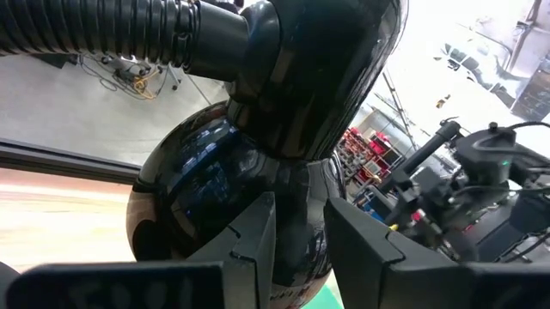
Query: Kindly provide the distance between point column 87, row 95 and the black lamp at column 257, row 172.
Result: The estimated distance from the black lamp at column 257, row 172 to point column 87, row 95 is 2.40 m.
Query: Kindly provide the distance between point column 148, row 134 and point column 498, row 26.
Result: The estimated distance from point column 498, row 26 to point column 148, row 134 is 2.54 m.
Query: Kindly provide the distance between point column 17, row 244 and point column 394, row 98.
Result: The estimated distance from point column 394, row 98 to point column 17, row 244 is 3.09 m.
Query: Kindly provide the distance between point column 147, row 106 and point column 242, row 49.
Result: The estimated distance from point column 242, row 49 to point column 147, row 106 is 2.71 m.
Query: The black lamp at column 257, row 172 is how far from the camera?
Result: Along the camera's viewing axis, the black lamp at column 257, row 172 is 0.11 m out.
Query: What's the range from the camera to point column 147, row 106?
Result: Point column 147, row 106 sits 2.52 m from the camera.
